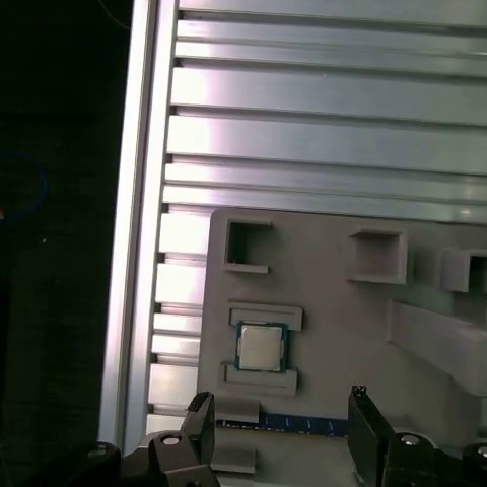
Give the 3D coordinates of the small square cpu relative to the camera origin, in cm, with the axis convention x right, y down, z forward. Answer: (0.2, 6.9, 29.5)
